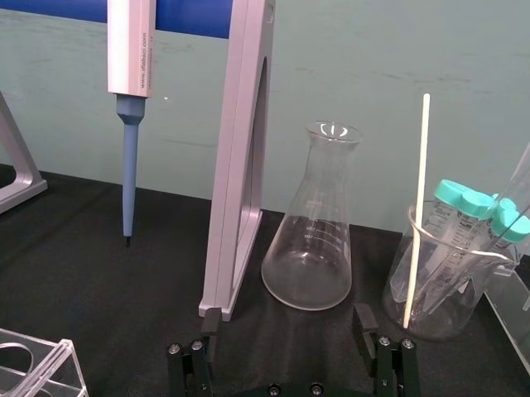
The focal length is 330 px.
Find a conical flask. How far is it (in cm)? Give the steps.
Position in the image: (306, 268)
Opposite edges: (304, 308), (317, 122)
Apparent size = sqrt((317 - 304)^2 + (308 - 122)^2) = 186 px
Physical size ≈ 15.3 cm
Distance = focal length * physical size / apparent size = 330 * 15.3 / 186 = 27.1 cm
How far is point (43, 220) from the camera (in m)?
0.355
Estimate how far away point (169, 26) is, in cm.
21.6
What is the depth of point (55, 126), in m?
0.725
